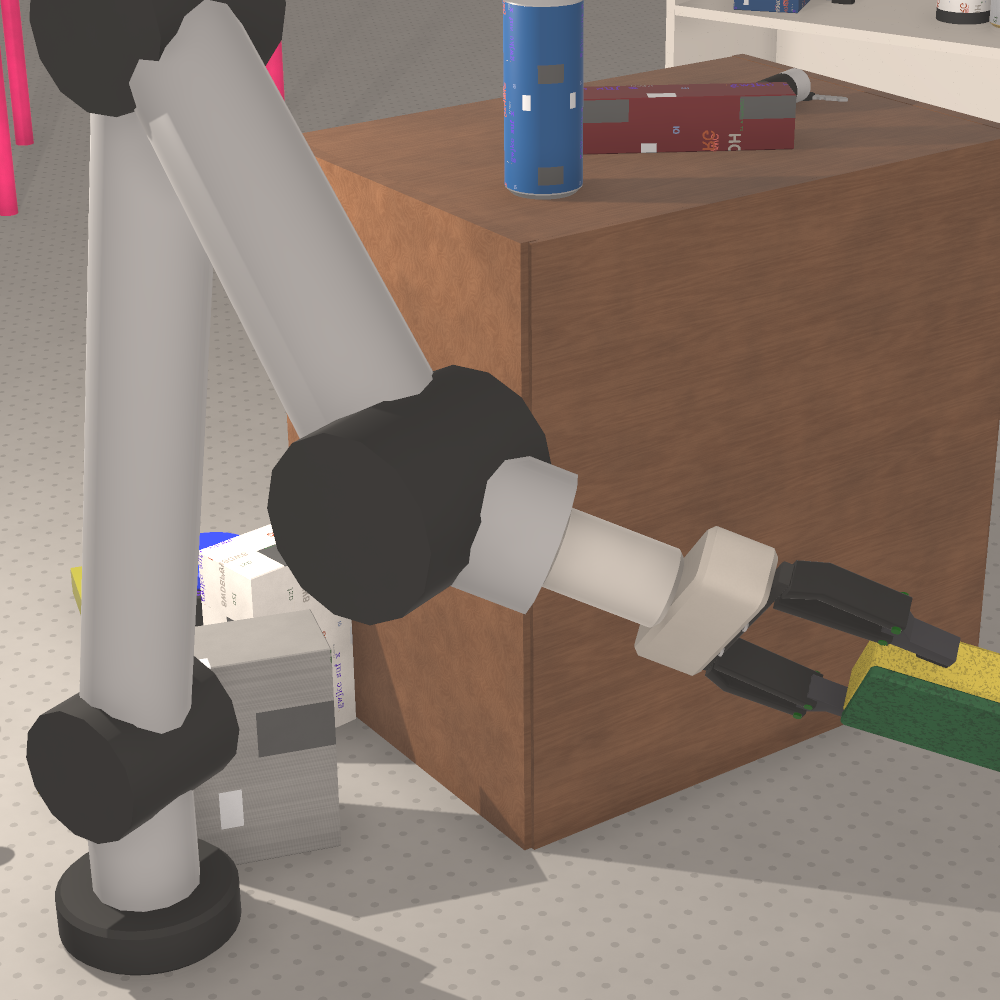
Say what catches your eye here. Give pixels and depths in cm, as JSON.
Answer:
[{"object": "box", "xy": [274, 739], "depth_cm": 147.4}]

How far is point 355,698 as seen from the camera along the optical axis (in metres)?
1.687

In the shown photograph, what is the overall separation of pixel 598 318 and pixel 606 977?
1.412 feet

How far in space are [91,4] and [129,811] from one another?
19.96 inches

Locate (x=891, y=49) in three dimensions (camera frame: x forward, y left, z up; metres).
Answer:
(2.979, -0.550, 0.633)

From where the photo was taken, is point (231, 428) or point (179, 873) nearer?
point (179, 873)

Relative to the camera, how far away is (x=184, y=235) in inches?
46.52

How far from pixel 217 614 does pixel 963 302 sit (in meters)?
0.611

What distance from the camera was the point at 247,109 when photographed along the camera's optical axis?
3.519 feet

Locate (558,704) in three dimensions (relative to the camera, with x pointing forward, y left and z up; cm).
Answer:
(148.4, -4.1, -14.3)

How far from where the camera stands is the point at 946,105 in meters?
2.957

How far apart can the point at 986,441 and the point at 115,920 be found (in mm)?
758

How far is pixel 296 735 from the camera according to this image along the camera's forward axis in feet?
4.851

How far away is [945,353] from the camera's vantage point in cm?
159.4

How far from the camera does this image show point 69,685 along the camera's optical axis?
174.5 cm

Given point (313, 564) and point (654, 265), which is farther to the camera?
point (654, 265)

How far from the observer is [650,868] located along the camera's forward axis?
1497mm

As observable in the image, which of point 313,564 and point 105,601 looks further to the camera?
point 105,601
